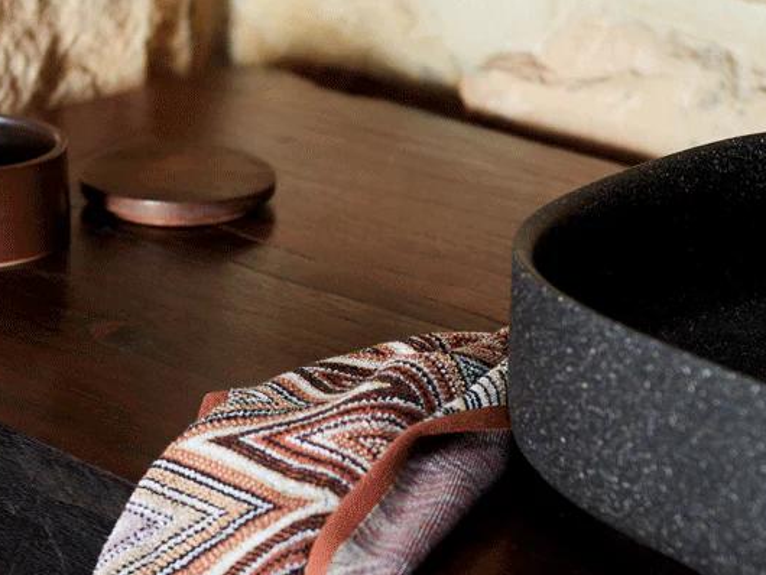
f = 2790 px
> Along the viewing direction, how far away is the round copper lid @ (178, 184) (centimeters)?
163.6 centimeters
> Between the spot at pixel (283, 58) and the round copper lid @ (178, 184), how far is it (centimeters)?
34.0 centimeters
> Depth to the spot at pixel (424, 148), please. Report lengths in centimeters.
176.7 centimeters
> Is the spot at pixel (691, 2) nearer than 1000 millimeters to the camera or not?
no
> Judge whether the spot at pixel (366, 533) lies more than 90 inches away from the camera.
no
